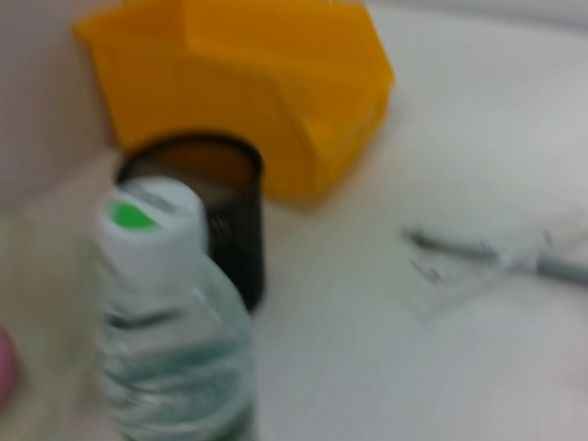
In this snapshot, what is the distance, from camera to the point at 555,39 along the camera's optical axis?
651mm

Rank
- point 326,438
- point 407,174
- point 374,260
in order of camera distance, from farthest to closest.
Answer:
point 407,174
point 374,260
point 326,438

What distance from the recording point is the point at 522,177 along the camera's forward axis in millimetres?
473

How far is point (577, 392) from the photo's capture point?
329mm

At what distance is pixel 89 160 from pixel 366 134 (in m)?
0.234

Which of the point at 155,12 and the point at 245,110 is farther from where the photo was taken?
the point at 155,12

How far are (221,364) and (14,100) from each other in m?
0.311

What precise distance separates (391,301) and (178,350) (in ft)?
0.647

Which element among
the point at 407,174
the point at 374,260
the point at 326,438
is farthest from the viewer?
the point at 407,174

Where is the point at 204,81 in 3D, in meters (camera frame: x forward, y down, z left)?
(0.422, -0.099, 0.064)

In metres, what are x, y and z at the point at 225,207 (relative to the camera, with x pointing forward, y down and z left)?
(0.316, -0.007, 0.036)

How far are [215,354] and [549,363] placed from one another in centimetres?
21.5

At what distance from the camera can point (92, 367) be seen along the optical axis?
1.118 feet

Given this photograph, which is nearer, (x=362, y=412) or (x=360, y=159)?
(x=362, y=412)

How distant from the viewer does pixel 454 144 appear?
0.508m

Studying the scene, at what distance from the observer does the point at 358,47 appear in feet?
1.602

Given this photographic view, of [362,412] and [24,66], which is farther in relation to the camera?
[24,66]

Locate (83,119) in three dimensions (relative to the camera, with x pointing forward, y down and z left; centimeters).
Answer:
(50.3, -8.5, 17.8)

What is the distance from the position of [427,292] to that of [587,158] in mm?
207

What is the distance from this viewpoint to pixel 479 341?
354 millimetres

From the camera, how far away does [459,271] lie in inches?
15.66

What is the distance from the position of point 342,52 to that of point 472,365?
0.277 metres

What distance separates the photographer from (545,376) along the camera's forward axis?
33.6 cm
